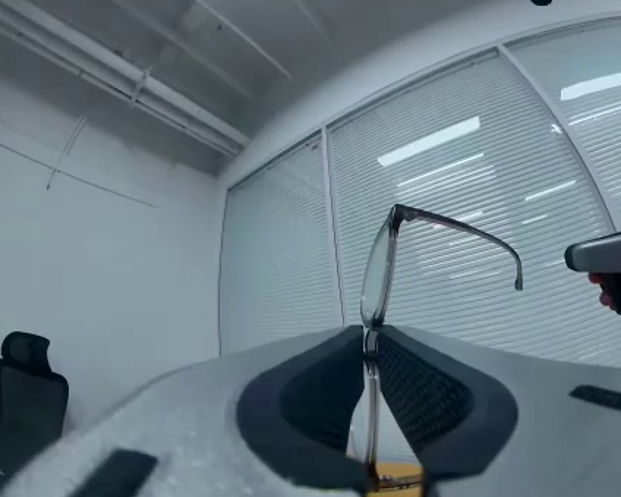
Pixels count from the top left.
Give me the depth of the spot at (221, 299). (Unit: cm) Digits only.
167.9
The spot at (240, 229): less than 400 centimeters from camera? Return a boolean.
True
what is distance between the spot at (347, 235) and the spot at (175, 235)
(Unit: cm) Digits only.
146.5
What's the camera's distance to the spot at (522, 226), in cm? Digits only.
52.3
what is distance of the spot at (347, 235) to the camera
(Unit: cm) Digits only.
101.2
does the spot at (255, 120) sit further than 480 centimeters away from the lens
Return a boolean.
False
